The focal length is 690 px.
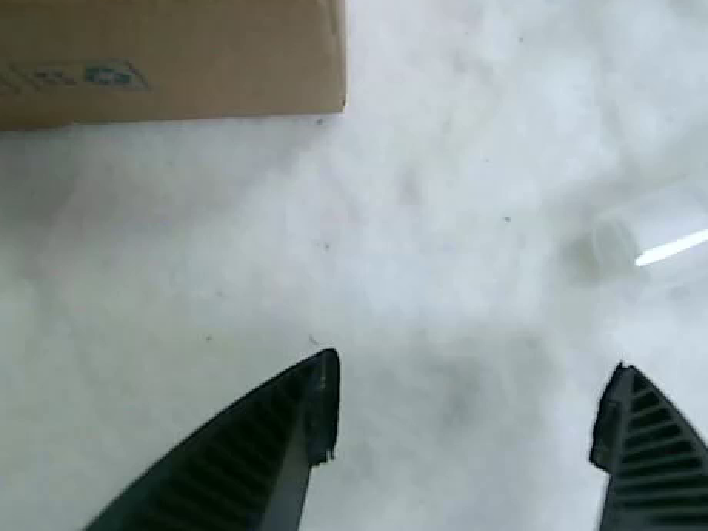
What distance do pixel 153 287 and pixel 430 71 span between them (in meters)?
0.09

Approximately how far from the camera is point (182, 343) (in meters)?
0.16

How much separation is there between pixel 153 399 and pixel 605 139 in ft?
0.41

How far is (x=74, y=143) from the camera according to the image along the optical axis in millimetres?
165

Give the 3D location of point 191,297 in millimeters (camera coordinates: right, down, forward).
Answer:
(-38, 8, 165)

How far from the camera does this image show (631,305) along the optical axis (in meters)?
0.16

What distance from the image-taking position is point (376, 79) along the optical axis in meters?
0.17

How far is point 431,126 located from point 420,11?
2.9cm

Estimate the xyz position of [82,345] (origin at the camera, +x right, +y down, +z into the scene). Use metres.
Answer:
(-0.063, 0.019, 0.163)

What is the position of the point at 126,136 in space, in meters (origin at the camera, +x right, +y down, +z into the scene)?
(-0.053, -0.030, 0.168)

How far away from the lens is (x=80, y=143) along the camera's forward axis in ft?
0.54

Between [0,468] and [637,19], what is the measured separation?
185 mm

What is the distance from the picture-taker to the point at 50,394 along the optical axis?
0.530 feet

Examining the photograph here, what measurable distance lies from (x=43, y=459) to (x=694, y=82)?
0.18 m

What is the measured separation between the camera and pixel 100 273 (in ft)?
0.54

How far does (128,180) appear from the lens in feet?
0.55

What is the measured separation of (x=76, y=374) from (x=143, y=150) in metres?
0.05

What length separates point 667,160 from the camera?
0.551 ft
